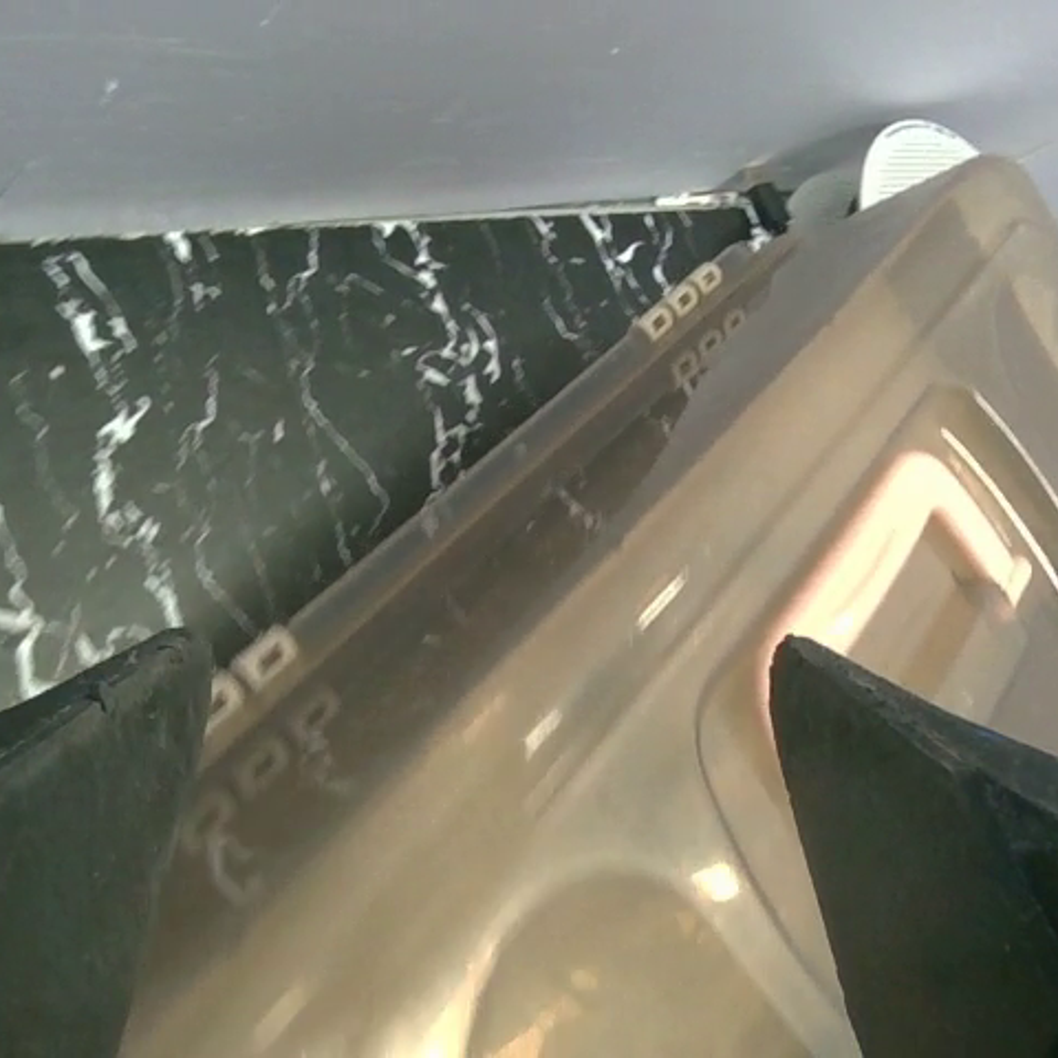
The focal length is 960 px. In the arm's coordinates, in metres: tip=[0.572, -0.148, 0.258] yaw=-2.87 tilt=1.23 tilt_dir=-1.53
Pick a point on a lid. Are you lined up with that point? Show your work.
Lid: at (865, 461)
Spot straight below the gripper: (133, 746)
Gap right in the picture ~ 0.130 m
Gap up in the picture ~ 0.065 m
Picture right, in the arm's axes = (cos(yaw), sin(yaw)) = (cos(-2.87), sin(-2.87)) = (-0.963, -0.268)
Picture up, in the arm's axes = (-sin(yaw), cos(yaw)) = (0.268, -0.963)
Move = gap right * picture right + gap up * picture up = 0.130 * (-0.963, -0.268) + 0.065 * (0.268, -0.963) = (-0.108, -0.097) m
Target = tip + move = (0.572, -0.148) + (-0.108, -0.097) = (0.464, -0.245) m
Distance to move = sqrt((-0.108)**2 + (-0.097)**2) = 0.145 m
Lined up (within 0.02 m)? 0.145 >= 0.02, so no
